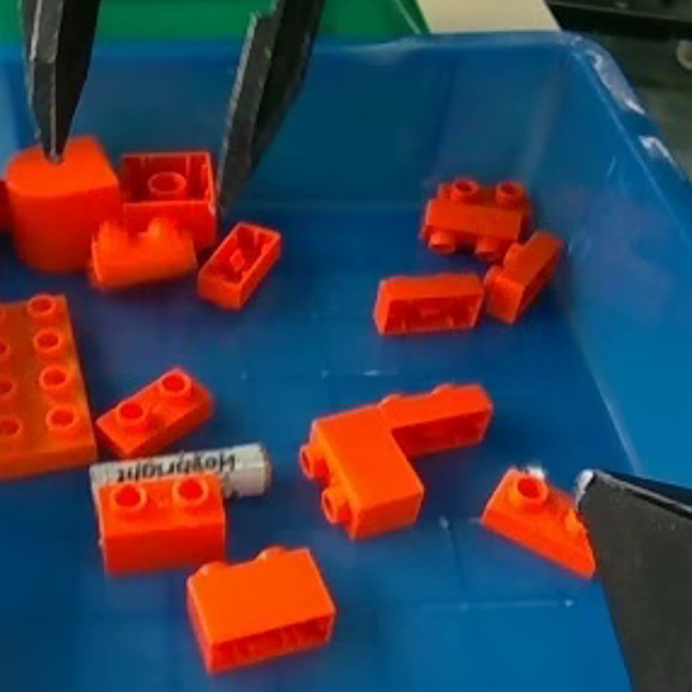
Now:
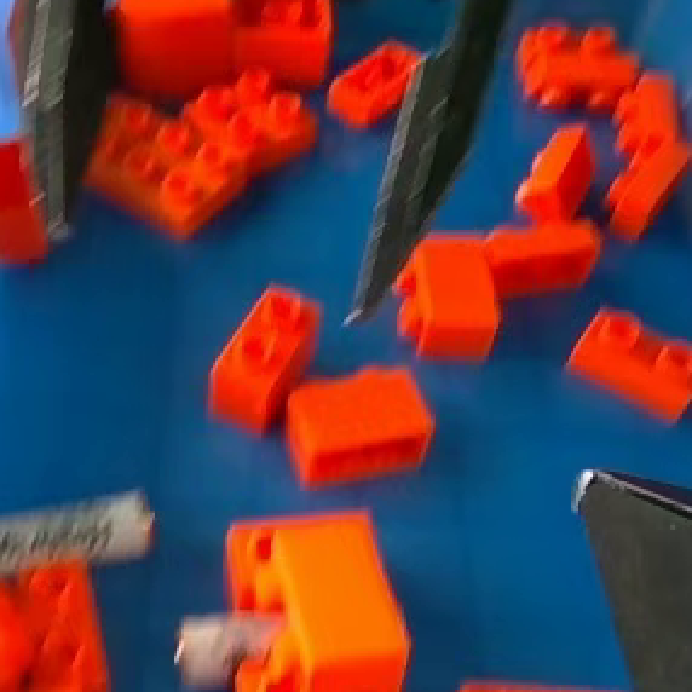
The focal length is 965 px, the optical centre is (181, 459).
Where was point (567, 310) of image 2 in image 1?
[470, 466]
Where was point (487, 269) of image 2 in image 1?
[393, 439]
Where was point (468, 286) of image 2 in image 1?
[383, 462]
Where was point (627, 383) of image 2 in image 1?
[541, 538]
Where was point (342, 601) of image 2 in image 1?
out of view
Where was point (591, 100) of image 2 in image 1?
[477, 248]
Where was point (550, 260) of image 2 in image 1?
[446, 421]
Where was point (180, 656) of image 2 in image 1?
out of view
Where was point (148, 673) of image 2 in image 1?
out of view
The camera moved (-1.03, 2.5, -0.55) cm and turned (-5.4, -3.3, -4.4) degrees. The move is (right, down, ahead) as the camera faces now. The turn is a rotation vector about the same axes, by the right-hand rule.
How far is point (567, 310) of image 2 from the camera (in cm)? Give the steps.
In image 1: (470, 466)
Lens distortion: small
Corrected for the turn = (470, 466) rotated by (5.4, 3.3, 4.4) degrees = (535, 399)
Disparity in y = 399 - 310 = 89 px
Pixels from centre = 399 - 459 = -60 px
Depth = (focal length · move down - pixels from centre · move ahead) / disparity = (965 · 2.5 - (-60) · (-0.55)) / 89 = (2412.5 - 33) / 89 = 2379.5 / 89 = 26.7 cm
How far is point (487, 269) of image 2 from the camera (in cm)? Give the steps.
In image 1: (393, 439)
Lens distortion: small
Corrected for the turn = (393, 439) rotated by (5.4, 3.3, 4.4) degrees = (458, 366)
Disparity in y = 366 - 269 = 97 px
Pixels from centre = 366 - 459 = -93 px
Depth = (focal length · move down - pixels from centre · move ahead) / disparity = (965 · 2.5 - (-93) · (-0.55)) / 97 = (2412.5 - 51.15) / 97 = 2361.35 / 97 = 24.3 cm
